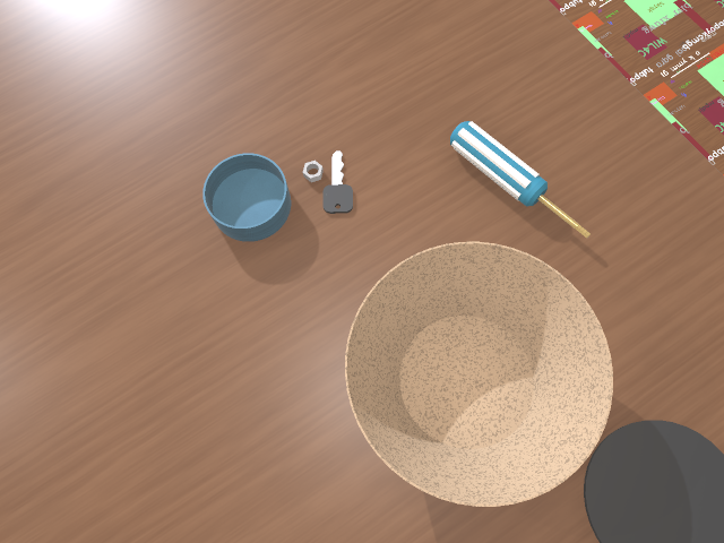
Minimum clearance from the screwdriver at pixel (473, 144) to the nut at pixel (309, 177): 9 cm
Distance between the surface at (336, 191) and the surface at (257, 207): 6 cm
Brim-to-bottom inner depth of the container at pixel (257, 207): 2 cm
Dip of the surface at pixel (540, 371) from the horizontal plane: 57°
